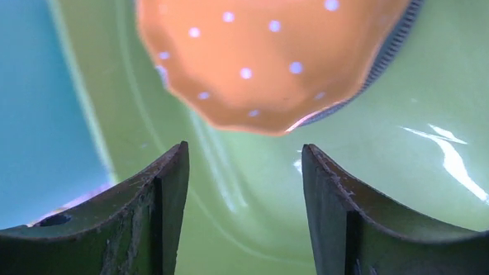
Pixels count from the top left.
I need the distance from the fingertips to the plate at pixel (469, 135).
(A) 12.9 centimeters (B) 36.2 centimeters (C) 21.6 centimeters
(A) 12.9 centimeters
